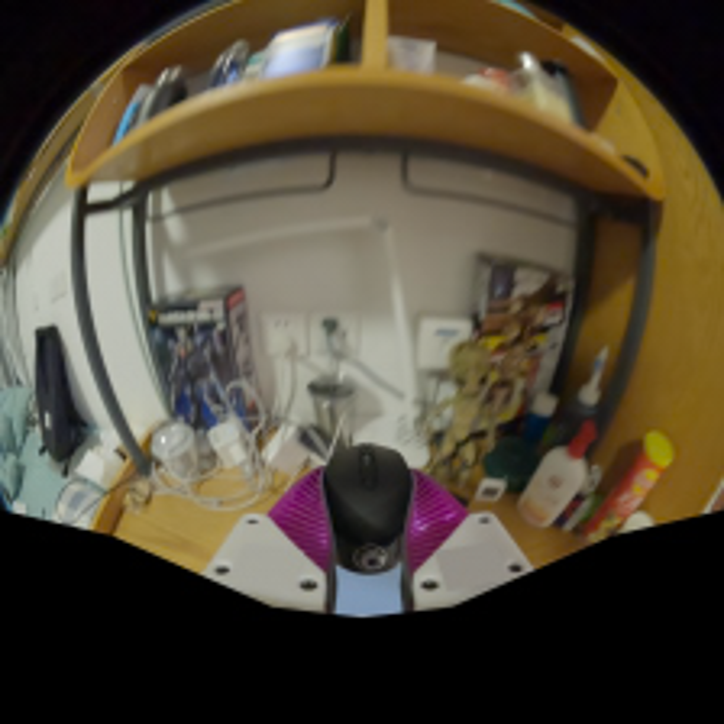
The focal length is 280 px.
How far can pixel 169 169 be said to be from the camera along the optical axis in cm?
26.0

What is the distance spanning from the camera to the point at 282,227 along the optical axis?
1.411 ft

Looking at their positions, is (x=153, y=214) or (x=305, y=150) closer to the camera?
(x=305, y=150)

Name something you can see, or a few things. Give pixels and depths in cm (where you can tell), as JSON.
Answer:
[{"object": "wooden shelf", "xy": [357, 124], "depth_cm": 23.1}, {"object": "wooden desk", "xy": [227, 518], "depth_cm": 37.4}, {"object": "orange-capped container", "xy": [635, 470]}, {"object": "black computer mouse", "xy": [373, 505]}, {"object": "rack", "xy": [376, 111]}]

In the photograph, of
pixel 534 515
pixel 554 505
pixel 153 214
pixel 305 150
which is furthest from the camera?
pixel 153 214

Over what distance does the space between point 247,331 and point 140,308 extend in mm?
263

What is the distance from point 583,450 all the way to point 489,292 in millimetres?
283

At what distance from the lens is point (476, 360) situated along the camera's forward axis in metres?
0.41

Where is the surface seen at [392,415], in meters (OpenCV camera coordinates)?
(0.064, 0.115, 0.592)

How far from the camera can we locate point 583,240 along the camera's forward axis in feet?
1.29

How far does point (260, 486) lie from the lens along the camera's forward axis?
42.9 centimetres

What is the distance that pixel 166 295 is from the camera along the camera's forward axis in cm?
45.9

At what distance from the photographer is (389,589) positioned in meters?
0.28

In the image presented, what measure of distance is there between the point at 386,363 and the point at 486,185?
387mm

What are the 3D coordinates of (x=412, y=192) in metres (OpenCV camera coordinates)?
(0.082, -0.279, 0.403)

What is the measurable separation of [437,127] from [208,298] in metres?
0.41

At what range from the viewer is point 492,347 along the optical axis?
45.4 centimetres

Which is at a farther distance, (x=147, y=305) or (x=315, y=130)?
(x=147, y=305)
